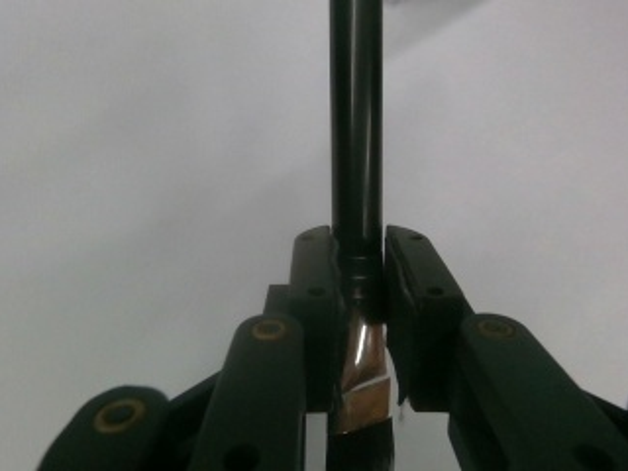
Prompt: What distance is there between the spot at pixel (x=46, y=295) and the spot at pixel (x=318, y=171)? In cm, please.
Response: 10.6

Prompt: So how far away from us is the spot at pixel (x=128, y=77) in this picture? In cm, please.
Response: 16.6

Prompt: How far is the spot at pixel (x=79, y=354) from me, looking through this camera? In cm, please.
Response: 14.0

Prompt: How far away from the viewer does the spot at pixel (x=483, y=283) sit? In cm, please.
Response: 16.9

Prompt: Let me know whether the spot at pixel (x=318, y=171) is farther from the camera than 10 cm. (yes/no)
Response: yes

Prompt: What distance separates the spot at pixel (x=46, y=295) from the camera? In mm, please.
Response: 143

